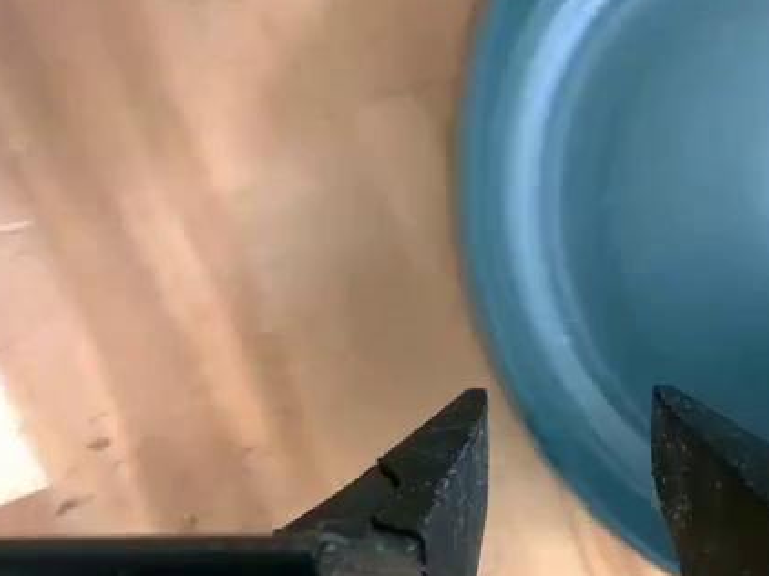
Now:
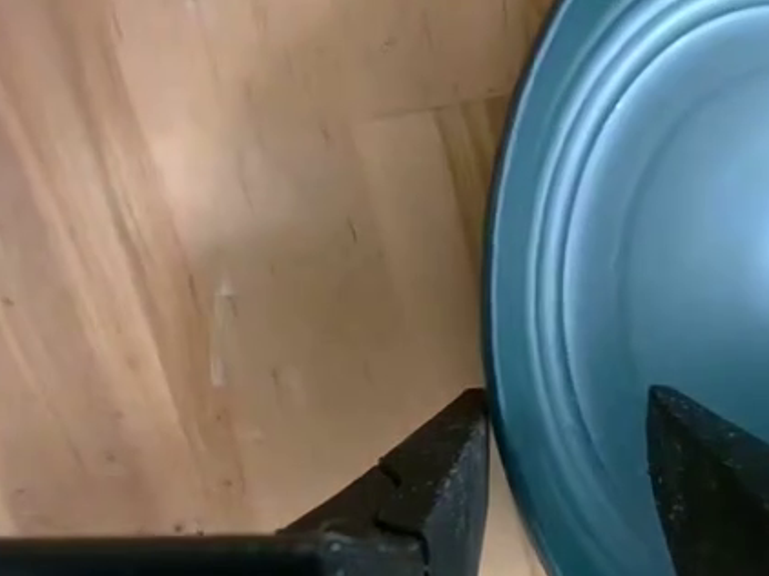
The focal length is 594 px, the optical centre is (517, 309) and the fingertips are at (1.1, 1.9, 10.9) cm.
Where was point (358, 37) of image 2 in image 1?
[345, 34]
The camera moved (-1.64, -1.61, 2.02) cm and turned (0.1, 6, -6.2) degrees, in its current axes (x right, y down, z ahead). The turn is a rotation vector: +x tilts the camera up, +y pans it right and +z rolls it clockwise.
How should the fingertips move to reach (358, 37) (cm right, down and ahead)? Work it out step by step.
Match in image 1: (345, 34)
Lens distortion: small
Corrected for the turn = (345, 34) rotated by (-0.1, -6, 6.2) degrees = (308, 5)
Disparity in x = 308 − 358 = -50 px
Pixels from centre = 308 − 517 = -209 px
Depth = (focal length × move right − pixels from centre × move ahead) ÷ disparity = (594 × (-1.64) − (-209) × 2.02) ÷ (-50) = (-974.16 − (-422.18)) ÷ (-50) = -551.98 ÷ (-50) = 11.0 cm
Right of the camera = (x − centre x) × depth ÷ focal length = (358 − 517) × 11.0 ÷ 594 = -2.9 cm
Down from the camera = (y − centre y) × depth ÷ focal length = (37 − 309) × 11.0 ÷ 594 = -5.0 cm
From the fingertips = (right, down, depth) − fingertips = (-2.9, -5.0, 11.0) − (1.1, 1.9, 10.9) = (-4.0, -6.9, 0.1) cm
If I closed now, would that point be between the fingertips? no
